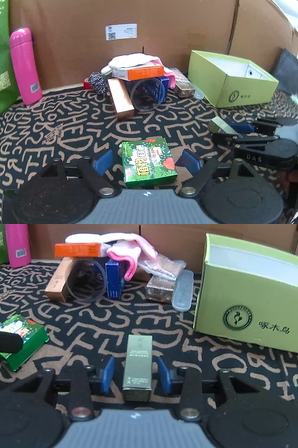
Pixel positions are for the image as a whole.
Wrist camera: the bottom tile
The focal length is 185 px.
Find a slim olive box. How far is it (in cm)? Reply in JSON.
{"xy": [137, 366], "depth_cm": 13.0}
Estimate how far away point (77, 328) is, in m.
0.220
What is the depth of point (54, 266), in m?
0.412
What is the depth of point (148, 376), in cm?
12.4
